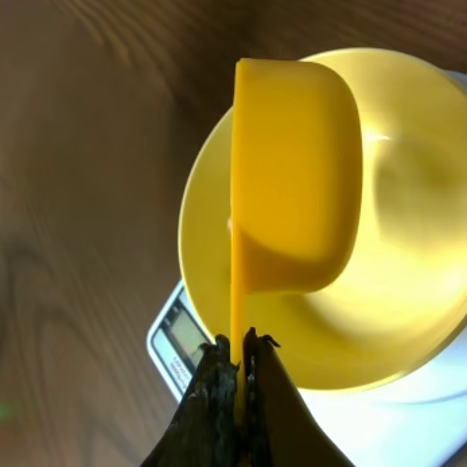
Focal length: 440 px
Query: Can you see if the bowl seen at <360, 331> is left of the fingertips?
Options: Yes | No
Result: No
Query: Robot, how far up or down in your own frame do you need to shift to line up with the scale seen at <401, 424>?
Options: down 7.4 centimetres | up 7.4 centimetres
Result: down 7.4 centimetres
Query: The bright yellow scoop seen at <298, 129> closer than 14 centimetres to the fingertips?
Options: No | Yes
Result: Yes
Query: In which lateral direction, left or right, does the scale sit relative to the gripper?
Options: left | right
Result: right
Query: Is the scale beyond where the jaws end up after a 7 centimetres advance along their pointing direction?
Options: Yes | No
Result: No
